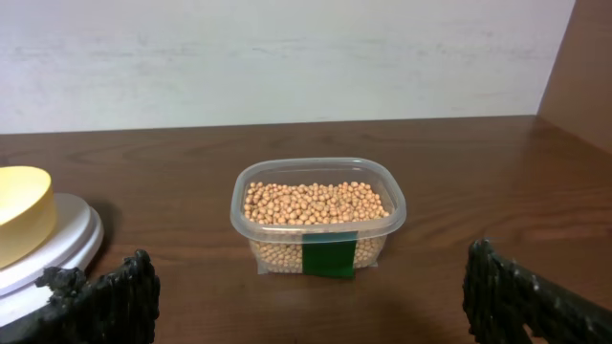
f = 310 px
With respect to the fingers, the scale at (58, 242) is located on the left.
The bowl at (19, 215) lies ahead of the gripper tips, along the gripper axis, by fourteen centimetres.
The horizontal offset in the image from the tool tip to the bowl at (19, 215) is twenty-three centimetres left.
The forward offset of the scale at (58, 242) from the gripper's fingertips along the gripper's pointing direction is sixteen centimetres.
